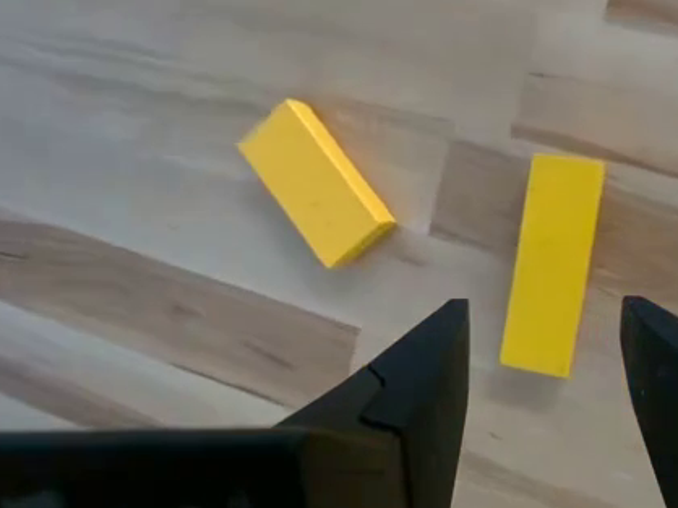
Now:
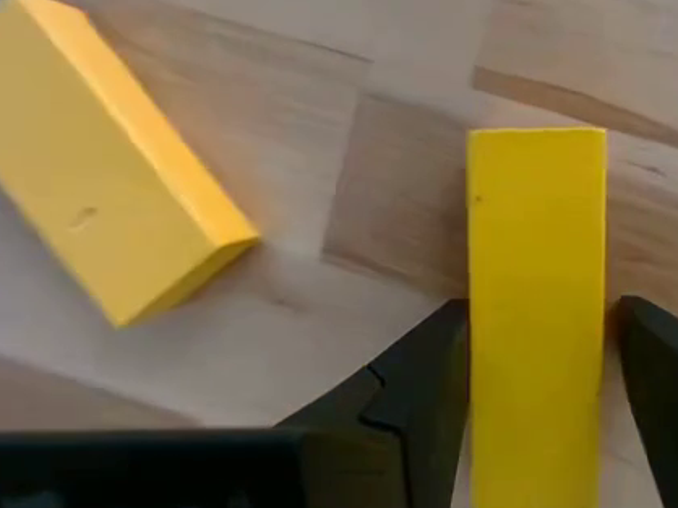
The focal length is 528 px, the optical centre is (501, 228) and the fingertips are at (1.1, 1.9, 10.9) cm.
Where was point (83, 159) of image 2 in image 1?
[312, 179]
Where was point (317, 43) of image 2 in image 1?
[427, 115]
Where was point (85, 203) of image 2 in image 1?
[310, 200]
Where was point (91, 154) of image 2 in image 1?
[316, 176]
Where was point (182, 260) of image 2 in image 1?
[361, 230]
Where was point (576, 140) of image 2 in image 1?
[585, 167]
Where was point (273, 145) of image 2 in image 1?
[403, 171]
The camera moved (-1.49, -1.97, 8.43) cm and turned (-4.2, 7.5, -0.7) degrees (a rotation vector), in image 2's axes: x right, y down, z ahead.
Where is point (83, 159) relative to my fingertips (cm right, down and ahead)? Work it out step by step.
In image 1: (312, 179)
Lens distortion: small
With the camera's turn undone = (312, 179) rotated by (4.2, -7.5, 0.7) degrees = (228, 133)
Shift in x = 228 - 83 = 145 px
Pixels from centre = 228 - 501 = -273 px
Depth = (focal length * move right - pixels from centre * move ahead) / shift = (528 * (-1.49) - (-273) * 8.43) / 145 = (-786.72 - (-2301.39)) / 145 = 1514.67 / 145 = 10.4 cm
Right of the camera: about -8.4 cm
Down from the camera: about -1.4 cm
Offset = (right, down, depth) - fingertips = (-8.4, -1.4, 10.4) - (1.1, 1.9, 10.9) = (-9.5, -3.3, -0.5) cm
Between the fingers? no
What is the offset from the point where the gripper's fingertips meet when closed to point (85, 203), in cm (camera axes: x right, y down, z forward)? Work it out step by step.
In image 1: (310, 200)
Lens distortion: small
With the camera's turn undone = (310, 200) rotated by (4.2, -7.5, 0.7) degrees = (226, 155)
Shift in x = 226 - 85 = 141 px
Pixels from centre = 226 - 501 = -275 px
Depth = (focal length * move right - pixels from centre * move ahead) / shift = (528 * (-1.49) - (-275) * 8.43) / 141 = (-786.72 - (-2318.25)) / 141 = 1531.53 / 141 = 10.9 cm
Right of the camera = (x - centre x) * depth / focal length = (85 - 501) * 10.9 / 528 = -8.6 cm
Down from the camera = (y - centre y) * depth / focal length = (203 - 228) * 10.9 / 528 = -0.5 cm
Offset = (right, down, depth) - fingertips = (-8.6, -0.5, 10.9) - (1.1, 1.9, 10.9) = (-9.7, -2.4, 0.0) cm
Between the fingers? no
